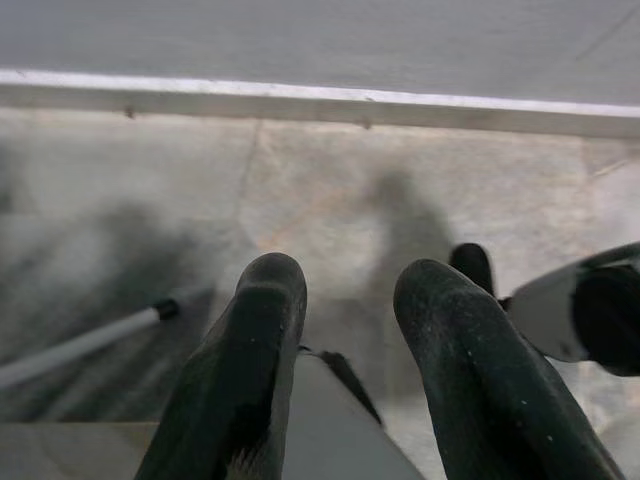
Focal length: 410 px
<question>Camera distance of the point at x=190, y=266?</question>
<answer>about 64.7 centimetres</answer>
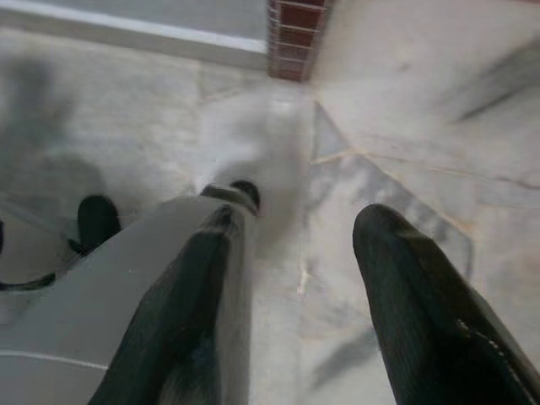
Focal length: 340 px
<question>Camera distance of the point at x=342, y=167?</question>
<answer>about 64.1 centimetres</answer>
